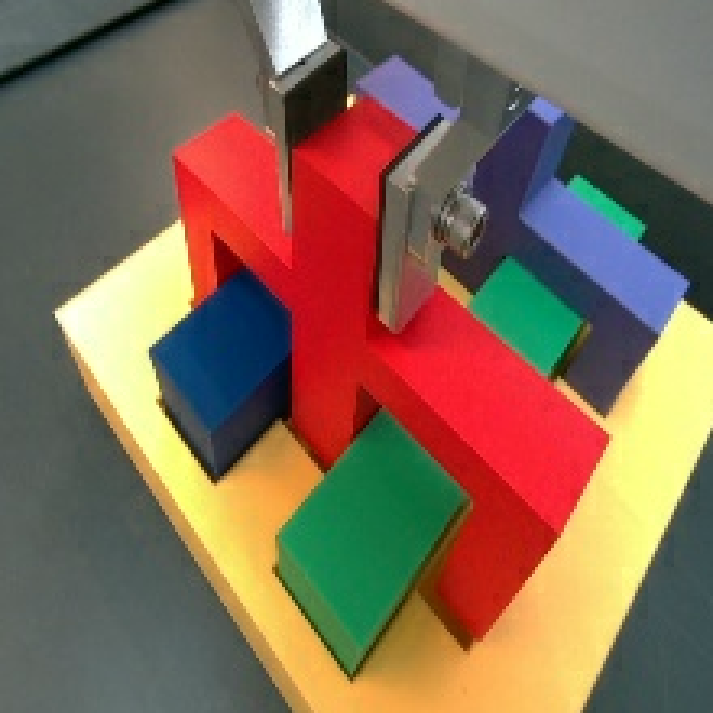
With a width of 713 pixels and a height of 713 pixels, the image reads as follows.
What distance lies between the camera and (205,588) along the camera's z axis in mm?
225

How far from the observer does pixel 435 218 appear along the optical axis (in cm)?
11.1

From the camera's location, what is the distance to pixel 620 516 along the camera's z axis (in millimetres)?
205

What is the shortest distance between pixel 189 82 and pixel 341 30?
0.135 meters

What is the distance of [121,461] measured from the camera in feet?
0.809

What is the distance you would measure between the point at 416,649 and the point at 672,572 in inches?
6.26

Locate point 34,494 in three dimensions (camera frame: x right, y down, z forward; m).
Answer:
(-0.156, 0.050, 0.234)

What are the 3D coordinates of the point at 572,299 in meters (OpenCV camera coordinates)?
(0.088, -0.017, 0.212)

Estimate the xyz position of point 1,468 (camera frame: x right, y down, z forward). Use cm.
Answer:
(-17.5, 4.1, 23.7)

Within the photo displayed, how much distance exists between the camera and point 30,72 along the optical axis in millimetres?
373

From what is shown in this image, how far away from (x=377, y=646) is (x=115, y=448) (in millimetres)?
156

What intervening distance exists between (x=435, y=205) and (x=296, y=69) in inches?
1.85

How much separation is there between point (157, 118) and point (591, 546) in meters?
0.346

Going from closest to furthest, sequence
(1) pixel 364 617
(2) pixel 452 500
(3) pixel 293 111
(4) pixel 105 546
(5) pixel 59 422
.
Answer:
(3) pixel 293 111 → (1) pixel 364 617 → (2) pixel 452 500 → (4) pixel 105 546 → (5) pixel 59 422

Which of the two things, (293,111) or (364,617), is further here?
(364,617)

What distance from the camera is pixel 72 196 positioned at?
0.322m

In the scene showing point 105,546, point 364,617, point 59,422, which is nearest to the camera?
point 364,617

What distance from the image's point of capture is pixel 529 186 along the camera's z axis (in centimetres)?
20.8

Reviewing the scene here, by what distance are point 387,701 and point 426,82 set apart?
0.671ft

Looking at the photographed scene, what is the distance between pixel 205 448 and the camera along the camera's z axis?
0.184 m

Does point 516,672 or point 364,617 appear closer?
point 364,617

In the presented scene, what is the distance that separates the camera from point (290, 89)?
123mm

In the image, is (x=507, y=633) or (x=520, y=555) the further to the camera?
(x=507, y=633)
